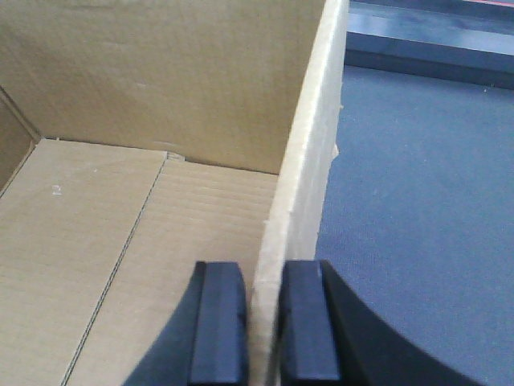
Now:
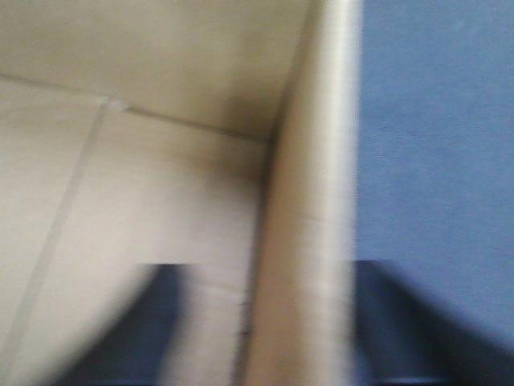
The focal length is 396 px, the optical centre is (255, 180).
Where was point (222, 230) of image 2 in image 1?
[252, 233]
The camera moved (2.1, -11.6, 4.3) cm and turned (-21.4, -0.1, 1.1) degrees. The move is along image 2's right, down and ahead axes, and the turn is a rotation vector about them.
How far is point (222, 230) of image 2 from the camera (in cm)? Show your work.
In image 1: (252, 233)
Lens distortion: small
Corrected for the turn = (252, 233) rotated by (21.4, 0.1, -1.1) degrees = (252, 83)
Shift in y = 83 − 230 = -147 px
Pixels from centre = 83 − 180 = -97 px
Depth = (focal length × move down − pixels from centre × move ahead) / shift = (396 × (-11.6) − (-97) × 4.3) / (-147) = (-4593.6 − (-417.1)) / (-147) = -4176.5 / (-147) = 28.4 cm
